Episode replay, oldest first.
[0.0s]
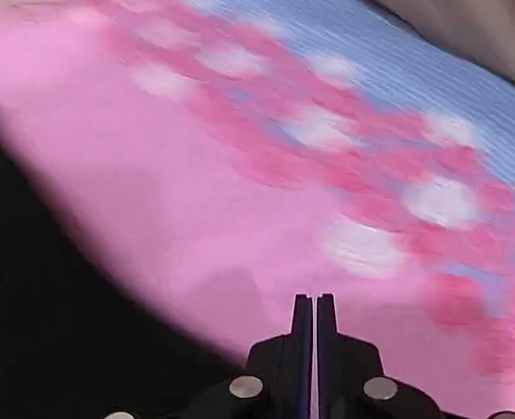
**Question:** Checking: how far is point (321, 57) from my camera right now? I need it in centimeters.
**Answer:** 32.0 centimetres

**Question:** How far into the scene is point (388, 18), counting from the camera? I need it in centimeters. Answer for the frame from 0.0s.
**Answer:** 35.8 centimetres

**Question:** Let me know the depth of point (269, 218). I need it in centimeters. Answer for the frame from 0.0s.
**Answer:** 21.6 centimetres

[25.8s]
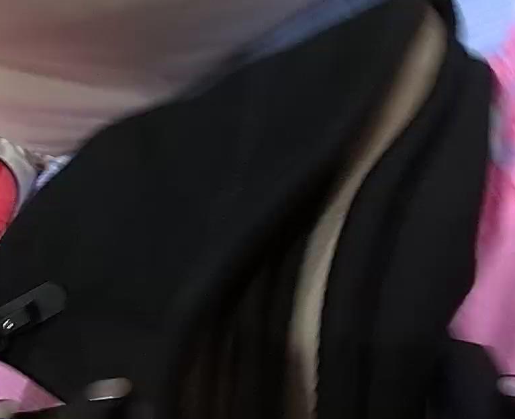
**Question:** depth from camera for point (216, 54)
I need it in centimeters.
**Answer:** 31.9 centimetres

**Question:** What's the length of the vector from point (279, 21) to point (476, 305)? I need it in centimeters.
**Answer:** 23.6 centimetres

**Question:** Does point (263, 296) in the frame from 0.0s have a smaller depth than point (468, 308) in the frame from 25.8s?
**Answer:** no

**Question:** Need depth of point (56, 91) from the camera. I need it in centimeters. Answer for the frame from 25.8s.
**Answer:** 40.5 centimetres

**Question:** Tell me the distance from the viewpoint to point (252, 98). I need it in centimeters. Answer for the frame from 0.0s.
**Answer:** 28.7 centimetres

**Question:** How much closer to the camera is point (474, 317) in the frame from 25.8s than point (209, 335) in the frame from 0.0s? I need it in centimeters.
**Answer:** 6.8 centimetres

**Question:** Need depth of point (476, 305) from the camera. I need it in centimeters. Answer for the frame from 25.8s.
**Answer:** 10.8 centimetres

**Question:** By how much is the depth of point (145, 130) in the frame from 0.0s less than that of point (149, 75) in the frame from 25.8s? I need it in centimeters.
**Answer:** 8.8 centimetres

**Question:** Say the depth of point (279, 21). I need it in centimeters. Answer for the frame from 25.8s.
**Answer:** 27.1 centimetres

